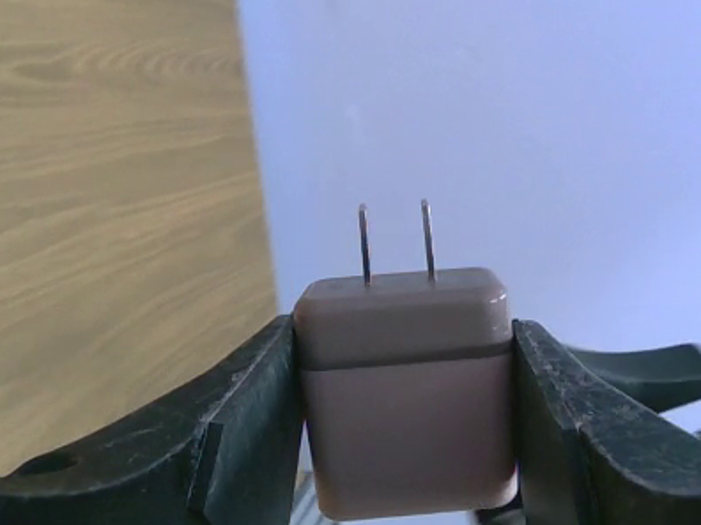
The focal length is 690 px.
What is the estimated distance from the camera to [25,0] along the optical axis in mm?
395

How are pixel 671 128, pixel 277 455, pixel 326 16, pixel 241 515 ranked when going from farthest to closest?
1. pixel 326 16
2. pixel 671 128
3. pixel 277 455
4. pixel 241 515

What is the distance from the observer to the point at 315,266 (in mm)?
706

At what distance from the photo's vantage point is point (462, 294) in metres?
0.129

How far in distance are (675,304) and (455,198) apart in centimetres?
22.9

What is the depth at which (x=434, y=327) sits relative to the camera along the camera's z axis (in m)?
0.128

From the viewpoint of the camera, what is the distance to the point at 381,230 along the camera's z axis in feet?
2.229

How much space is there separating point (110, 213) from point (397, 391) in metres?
0.365

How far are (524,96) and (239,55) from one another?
260 millimetres

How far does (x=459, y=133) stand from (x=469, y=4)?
11.5 cm

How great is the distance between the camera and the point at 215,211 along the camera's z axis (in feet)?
1.915

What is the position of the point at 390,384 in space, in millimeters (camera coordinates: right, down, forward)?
(8, 23, 130)

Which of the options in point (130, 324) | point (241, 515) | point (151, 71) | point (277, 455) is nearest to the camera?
point (241, 515)

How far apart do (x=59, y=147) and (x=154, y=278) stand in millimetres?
117

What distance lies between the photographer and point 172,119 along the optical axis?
0.529 meters

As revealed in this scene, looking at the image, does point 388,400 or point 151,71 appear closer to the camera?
point 388,400

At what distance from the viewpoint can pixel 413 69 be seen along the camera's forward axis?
0.638m

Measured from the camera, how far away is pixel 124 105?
0.474 meters

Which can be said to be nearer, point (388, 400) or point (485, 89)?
point (388, 400)

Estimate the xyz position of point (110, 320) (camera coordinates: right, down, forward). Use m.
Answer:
(-0.147, 0.036, 0.450)

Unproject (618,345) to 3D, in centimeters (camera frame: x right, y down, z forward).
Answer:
(25.6, 8.0, 63.6)

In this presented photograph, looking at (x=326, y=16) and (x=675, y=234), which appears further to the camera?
(x=326, y=16)

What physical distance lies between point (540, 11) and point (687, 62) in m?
0.136
